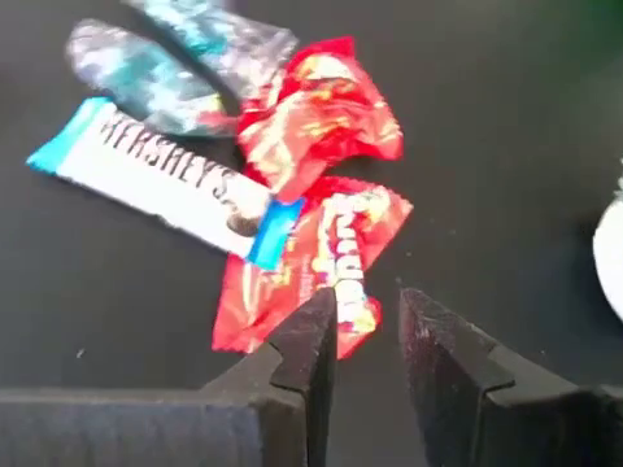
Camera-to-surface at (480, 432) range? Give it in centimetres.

6.2 centimetres.

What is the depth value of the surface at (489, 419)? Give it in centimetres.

5.9 centimetres.

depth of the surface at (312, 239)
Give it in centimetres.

17.3 centimetres.

